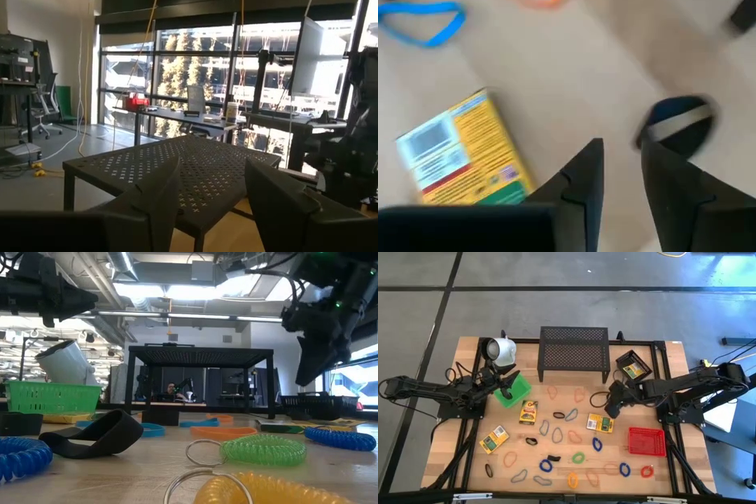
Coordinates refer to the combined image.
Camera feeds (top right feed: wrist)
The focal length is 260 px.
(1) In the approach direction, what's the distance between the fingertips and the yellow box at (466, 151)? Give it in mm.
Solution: 53 millimeters
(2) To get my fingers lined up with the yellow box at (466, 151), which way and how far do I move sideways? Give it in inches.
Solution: left 3.9 inches
